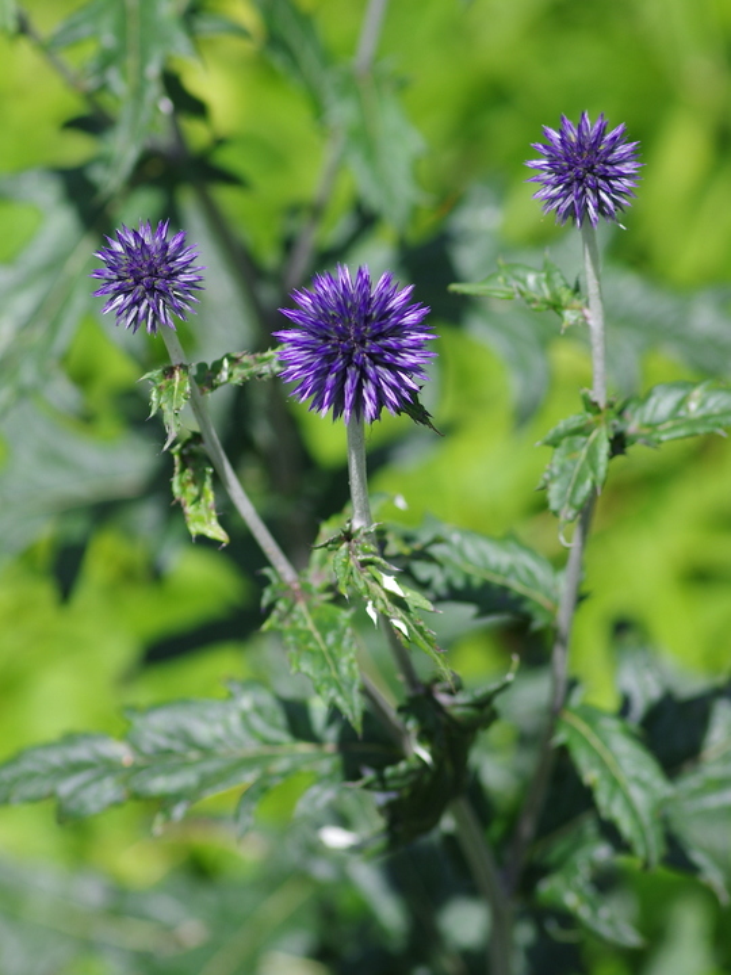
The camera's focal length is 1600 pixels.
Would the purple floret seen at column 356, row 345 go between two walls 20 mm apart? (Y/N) N.
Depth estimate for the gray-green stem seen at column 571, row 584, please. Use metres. Along the camera's viewing axis, the gray-green stem seen at column 571, row 584 is 0.440 m out.
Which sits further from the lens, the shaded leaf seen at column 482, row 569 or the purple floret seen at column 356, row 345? Looking at the purple floret seen at column 356, row 345 and the shaded leaf seen at column 482, row 569, the one further back is the shaded leaf.
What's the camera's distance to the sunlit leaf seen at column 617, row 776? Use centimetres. From the viewpoint of this photo, the sunlit leaf seen at column 617, row 776 is 44.6 cm away.
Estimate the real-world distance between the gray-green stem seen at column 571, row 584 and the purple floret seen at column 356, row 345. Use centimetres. The gray-green stem seen at column 571, row 584 and the purple floret seen at column 356, row 345 are 11.8 cm apart.
